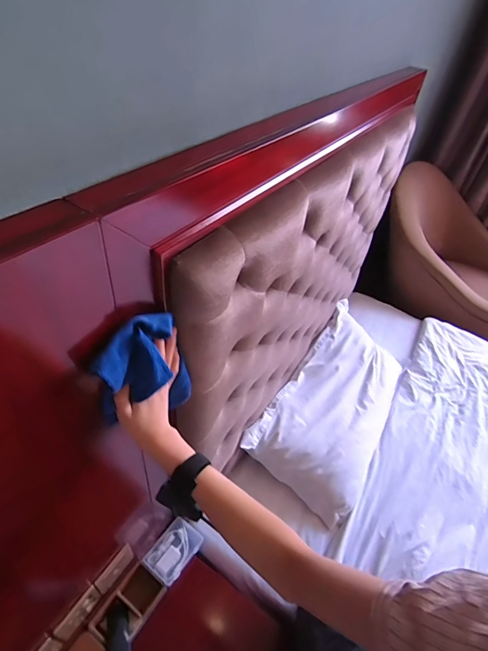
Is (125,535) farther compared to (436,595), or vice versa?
(125,535)

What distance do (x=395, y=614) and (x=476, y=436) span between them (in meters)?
1.224

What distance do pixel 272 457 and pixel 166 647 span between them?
2.157ft

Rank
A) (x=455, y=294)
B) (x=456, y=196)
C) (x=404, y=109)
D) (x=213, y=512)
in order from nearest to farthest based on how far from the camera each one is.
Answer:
(x=213, y=512) → (x=404, y=109) → (x=455, y=294) → (x=456, y=196)

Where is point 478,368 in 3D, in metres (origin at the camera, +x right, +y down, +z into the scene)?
(0.934, 0.170, 1.498)

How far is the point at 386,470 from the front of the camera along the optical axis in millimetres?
1153

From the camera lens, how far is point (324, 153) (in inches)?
28.26

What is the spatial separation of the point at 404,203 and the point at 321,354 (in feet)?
2.875

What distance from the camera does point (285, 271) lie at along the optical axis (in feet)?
2.305

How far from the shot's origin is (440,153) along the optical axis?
2176 millimetres

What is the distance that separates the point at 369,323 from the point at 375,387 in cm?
35.0

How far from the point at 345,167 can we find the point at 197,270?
493mm

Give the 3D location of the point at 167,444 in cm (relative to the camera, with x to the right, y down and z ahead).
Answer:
(-10.4, 16.2, 51.1)

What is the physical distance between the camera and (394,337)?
1.570 metres

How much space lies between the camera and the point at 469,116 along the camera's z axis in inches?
80.29

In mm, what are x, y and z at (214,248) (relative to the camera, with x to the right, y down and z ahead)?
(-39, -100, 488)

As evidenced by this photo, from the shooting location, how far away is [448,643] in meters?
0.242

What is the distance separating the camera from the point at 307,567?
1.307 ft

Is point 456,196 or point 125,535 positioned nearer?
point 125,535

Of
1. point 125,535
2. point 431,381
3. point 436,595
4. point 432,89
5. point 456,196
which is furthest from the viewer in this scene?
point 456,196

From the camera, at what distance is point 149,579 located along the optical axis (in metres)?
0.880

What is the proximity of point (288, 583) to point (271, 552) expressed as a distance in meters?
0.034

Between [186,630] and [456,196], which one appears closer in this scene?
[186,630]
